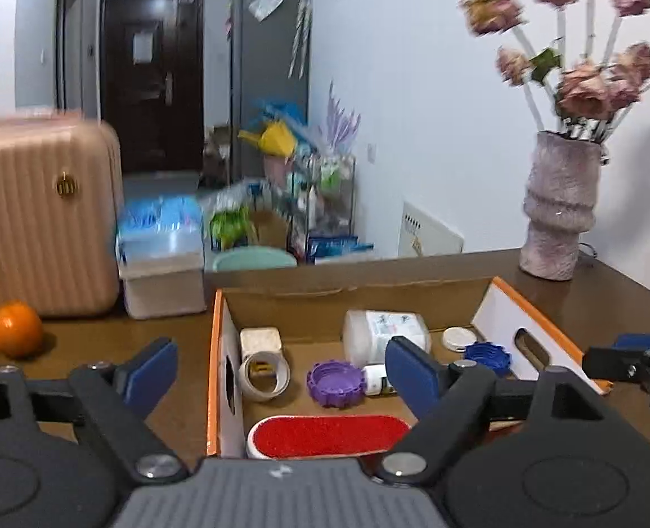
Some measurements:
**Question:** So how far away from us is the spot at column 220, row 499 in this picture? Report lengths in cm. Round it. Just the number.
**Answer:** 5

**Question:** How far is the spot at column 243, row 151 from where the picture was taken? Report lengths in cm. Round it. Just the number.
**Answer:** 297

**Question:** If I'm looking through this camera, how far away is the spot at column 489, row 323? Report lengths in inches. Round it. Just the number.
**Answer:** 19

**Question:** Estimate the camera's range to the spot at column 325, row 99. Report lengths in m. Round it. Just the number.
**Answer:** 2.52

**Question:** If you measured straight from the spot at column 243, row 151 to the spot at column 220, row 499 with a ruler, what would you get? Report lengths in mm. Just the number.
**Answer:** 3096

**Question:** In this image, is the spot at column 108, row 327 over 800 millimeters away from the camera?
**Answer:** no

